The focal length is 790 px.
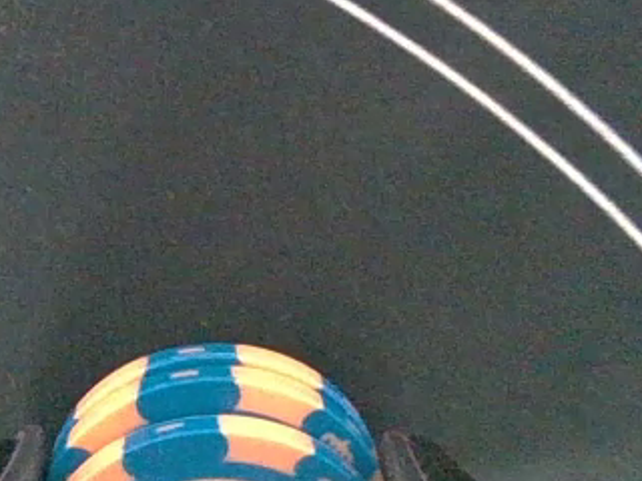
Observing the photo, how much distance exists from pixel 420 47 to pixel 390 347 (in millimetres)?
38

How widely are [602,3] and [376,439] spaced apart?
0.062 metres

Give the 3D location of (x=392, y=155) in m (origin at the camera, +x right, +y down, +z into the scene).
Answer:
(0.009, -0.011, 0.100)

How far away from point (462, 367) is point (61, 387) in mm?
52

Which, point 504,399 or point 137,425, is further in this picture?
point 504,399

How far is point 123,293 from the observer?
9.7cm

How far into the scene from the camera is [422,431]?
10.7cm

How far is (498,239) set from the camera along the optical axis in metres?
0.104

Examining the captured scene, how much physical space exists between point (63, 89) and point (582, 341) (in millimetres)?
74

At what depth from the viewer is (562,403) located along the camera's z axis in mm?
110

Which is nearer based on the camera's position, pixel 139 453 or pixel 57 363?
pixel 139 453

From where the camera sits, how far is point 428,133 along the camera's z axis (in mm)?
100

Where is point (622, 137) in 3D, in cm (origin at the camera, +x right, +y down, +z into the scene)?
(3.7, -1.3, 10.5)

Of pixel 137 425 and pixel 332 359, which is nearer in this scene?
pixel 137 425

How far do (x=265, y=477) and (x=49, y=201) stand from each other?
42mm

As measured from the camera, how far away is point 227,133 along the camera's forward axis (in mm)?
96

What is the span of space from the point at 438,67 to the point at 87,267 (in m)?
0.050

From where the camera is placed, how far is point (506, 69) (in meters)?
0.101

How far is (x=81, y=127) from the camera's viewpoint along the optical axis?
0.303 ft

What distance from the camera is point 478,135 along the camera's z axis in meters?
0.102

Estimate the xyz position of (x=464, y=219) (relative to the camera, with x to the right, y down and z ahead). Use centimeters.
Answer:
(1.8, -0.3, 10.3)
